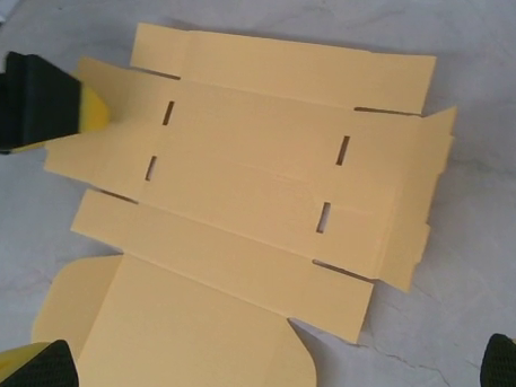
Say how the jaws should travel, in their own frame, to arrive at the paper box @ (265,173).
left 6 mm / down 50 mm / forward 220 mm

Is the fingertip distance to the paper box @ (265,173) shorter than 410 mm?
yes

